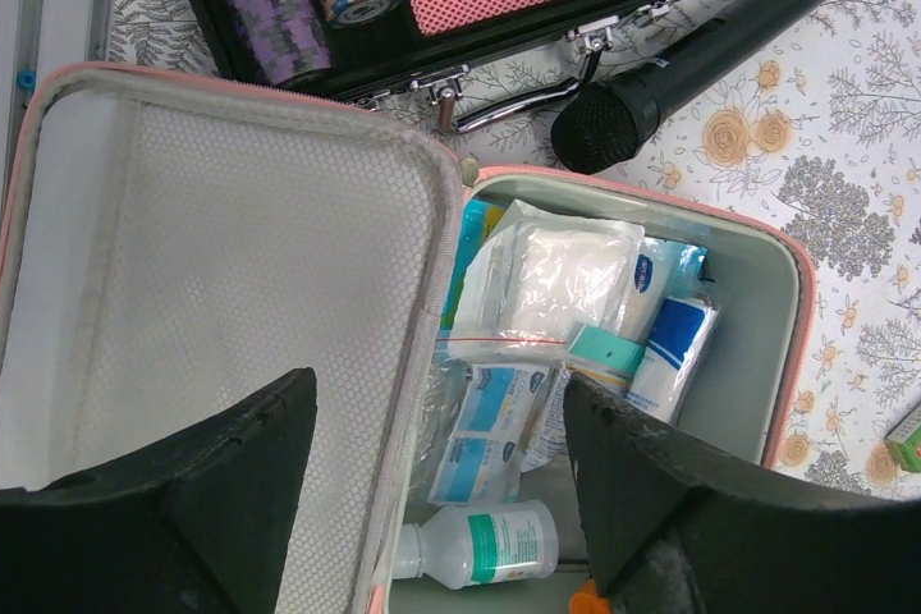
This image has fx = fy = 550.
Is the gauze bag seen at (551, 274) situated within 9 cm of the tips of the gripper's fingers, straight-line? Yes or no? No
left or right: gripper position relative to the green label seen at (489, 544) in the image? Left
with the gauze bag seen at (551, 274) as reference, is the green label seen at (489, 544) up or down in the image Down
